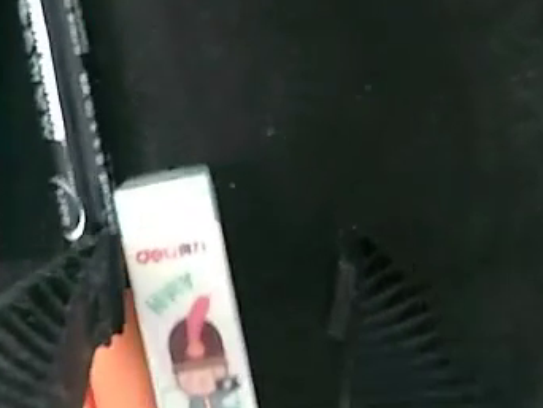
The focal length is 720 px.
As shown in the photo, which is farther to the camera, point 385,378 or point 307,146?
point 307,146

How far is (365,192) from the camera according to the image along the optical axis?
0.473ft

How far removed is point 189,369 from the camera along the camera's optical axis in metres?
0.135

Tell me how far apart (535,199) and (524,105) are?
0.018 m

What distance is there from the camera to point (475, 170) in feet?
0.472

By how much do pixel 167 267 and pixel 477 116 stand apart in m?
0.065

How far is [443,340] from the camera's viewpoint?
0.108 meters

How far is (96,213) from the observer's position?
134 mm

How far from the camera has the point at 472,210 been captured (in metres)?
0.145

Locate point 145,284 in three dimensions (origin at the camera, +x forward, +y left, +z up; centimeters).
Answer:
(13.3, 2.3, -1.5)

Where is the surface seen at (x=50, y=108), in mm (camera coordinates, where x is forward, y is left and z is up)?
(130, 41, 18)

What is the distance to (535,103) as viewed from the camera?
0.462ft

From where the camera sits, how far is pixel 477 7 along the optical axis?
137mm

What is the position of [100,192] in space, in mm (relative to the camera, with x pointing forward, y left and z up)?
(133, 32, 2)

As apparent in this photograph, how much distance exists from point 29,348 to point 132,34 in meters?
0.063

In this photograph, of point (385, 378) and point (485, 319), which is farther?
point (485, 319)

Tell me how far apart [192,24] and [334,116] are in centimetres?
3.2

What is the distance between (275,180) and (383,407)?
0.057 metres

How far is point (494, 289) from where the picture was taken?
0.149m

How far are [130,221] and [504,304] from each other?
0.074 meters
